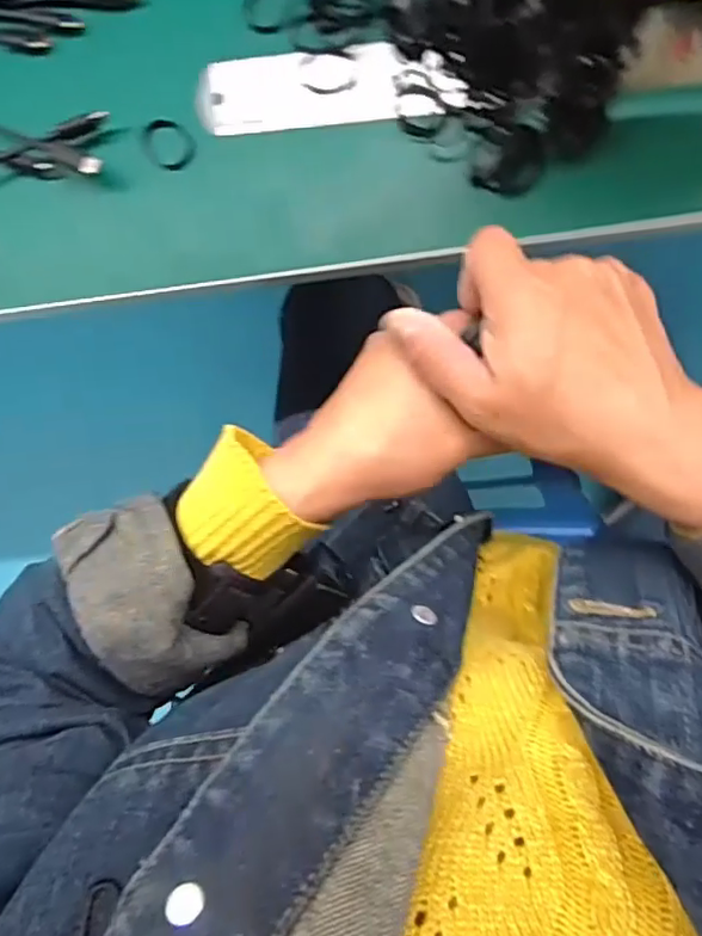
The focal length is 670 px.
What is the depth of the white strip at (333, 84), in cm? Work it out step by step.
Opposite edges: (196, 105), (424, 79)
Actual size ≈ 11.7 cm
Size in the image = sqrt((424 - 196)^2 + (105 - 79)^2) = 229 px
Depth = focal length * actual size / size in the image = 670 * 11.7 / 229 = 34.2 cm
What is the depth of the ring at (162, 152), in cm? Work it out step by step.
Opposite edges: (143, 145), (195, 145)
Actual size ≈ 2.8 cm
Size in the image = 195 - 143 = 52 px
Depth = focal length * actual size / size in the image = 670 * 2.8 / 52 = 36.1 cm
